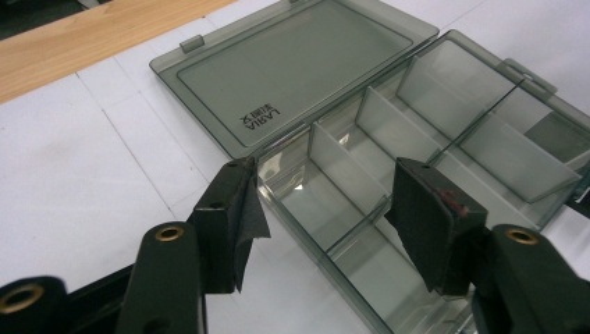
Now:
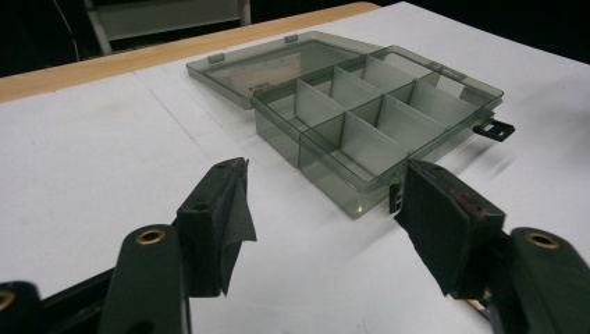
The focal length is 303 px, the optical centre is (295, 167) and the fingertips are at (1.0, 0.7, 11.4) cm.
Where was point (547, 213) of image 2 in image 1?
out of view
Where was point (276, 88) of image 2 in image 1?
[285, 140]
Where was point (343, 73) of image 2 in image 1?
[378, 99]
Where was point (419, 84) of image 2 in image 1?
[488, 118]
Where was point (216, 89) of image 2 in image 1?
[198, 116]
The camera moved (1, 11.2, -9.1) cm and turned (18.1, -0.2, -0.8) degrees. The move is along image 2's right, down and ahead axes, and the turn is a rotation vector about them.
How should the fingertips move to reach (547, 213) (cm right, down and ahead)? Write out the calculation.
Match in image 1: out of view, so can't triangulate
Depth ≈ 23.2 cm
Right of the camera ≈ 19.5 cm
Down from the camera ≈ 3.6 cm
Offset = (right, down, depth) − fingertips = (19.5, 3.6, 23.2) − (1.0, 0.7, 11.4) = (18.5, 2.9, 11.8) cm
Would the fingertips close on that exact spot? no
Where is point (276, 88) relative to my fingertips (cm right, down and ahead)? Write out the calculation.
Match in image 1: (285, 140)
Lens distortion: small
With the camera's turn undone = (285, 140) rotated by (-18.1, 0.2, 0.8) degrees = (286, 237)
Parallax in y = 237 − 88 = 149 px
Pixels from centre = 237 − 167 = 70 px
Depth = (focal length × move down − pixels from centre × move ahead) ÷ parallax = (303 × 11.2 − 70 × (-9.1)) ÷ 149 = (3393.6 − (-637)) ÷ 149 = 4030.6 ÷ 149 = 27.1 cm
Right of the camera = (x − centre x) × depth ÷ focal length = (276 − 295) × 27.1 ÷ 303 = -1.7 cm
Down from the camera = (y − centre y) × depth ÷ focal length = (88 − 167) × 27.1 ÷ 303 = -7.1 cm
Offset = (right, down, depth) − fingertips = (-1.7, -7.1, 27.1) − (1.0, 0.7, 11.4) = (-2.7, -7.8, 15.7) cm
Would the fingertips close on that exact spot? no
